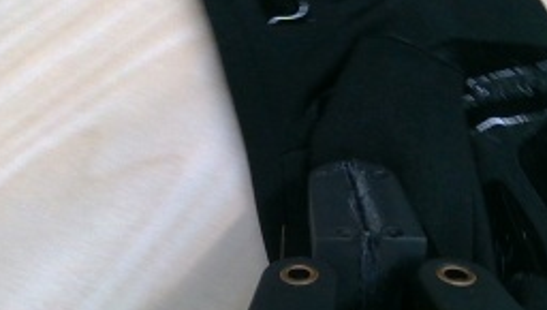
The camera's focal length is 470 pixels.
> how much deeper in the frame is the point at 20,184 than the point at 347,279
The distance from the camera to the point at 20,184 exceeds that to the point at 347,279 by 46 millimetres.
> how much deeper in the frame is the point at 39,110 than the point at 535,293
The distance from the camera to the point at 39,110 exceeds that to the point at 535,293 by 38 millimetres.
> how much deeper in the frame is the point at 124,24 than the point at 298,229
The distance from the camera to the point at 124,24 exceeds that to the point at 298,229 by 43 millimetres.
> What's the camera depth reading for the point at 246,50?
The image puts the point at 246,50 at a depth of 123 millimetres.
